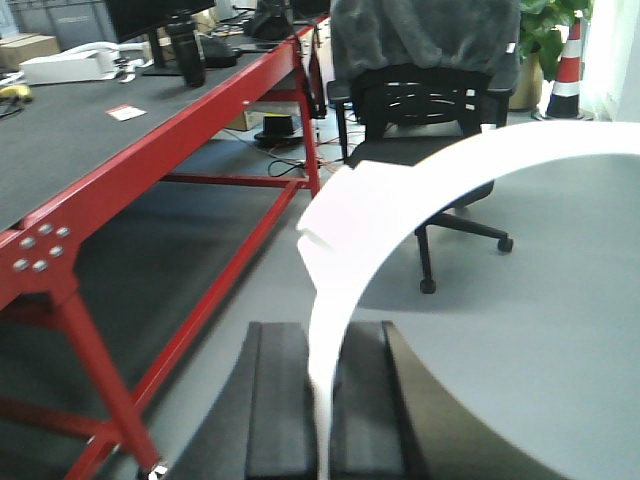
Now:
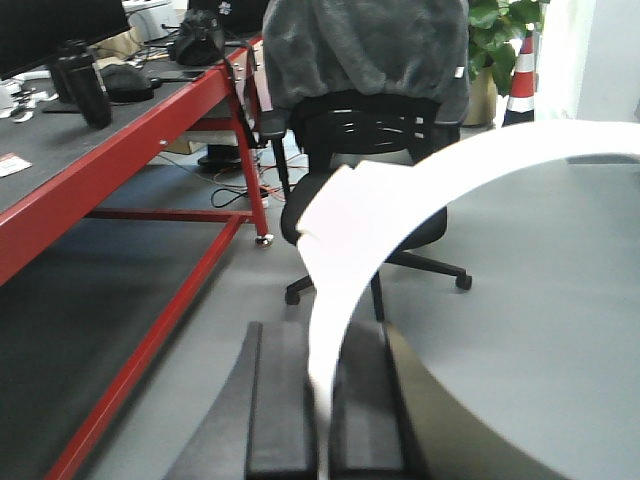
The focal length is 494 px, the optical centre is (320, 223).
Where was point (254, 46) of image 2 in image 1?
[319, 25]
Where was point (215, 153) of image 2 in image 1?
[272, 128]
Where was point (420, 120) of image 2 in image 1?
[472, 92]
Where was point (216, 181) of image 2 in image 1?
[272, 154]
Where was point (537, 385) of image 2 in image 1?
[570, 331]
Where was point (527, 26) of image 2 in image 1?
[575, 13]
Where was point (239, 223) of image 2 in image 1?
[296, 188]
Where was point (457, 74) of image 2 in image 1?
[508, 50]
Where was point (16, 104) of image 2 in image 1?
[117, 69]
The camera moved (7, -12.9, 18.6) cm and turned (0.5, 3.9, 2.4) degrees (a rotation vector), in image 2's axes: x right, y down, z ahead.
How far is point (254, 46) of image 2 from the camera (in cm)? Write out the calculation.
Same point in image 1: (319, 25)
Lens distortion: small
With the camera's turn undone = (319, 25) rotated by (-0.5, -3.9, -2.4) degrees = (277, 30)
Shift in x = 277 - 254 = 23 px
Pixels from centre = 277 - 320 = -43 px
Depth = (focal length × move right - pixels from centre × move ahead) / shift = (494 × 7 - (-43) × 18.6) / 23 = (3458 - (-799.8)) / 23 = 4257.8 / 23 = 185.1 cm
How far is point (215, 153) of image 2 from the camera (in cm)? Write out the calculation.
Same point in image 1: (272, 128)
Lens distortion: small
With the camera's turn undone = (272, 128) rotated by (-0.5, -3.9, -2.4) degrees = (234, 134)
Shift in x = 234 - 215 = 19 px
Pixels from centre = 234 - 320 = -86 px
Depth = (focal length × move right - pixels from centre × move ahead) / shift = (494 × 7 - (-86) × 18.6) / 19 = (3458 - (-1599.6)) / 19 = 5057.6 / 19 = 266.2 cm
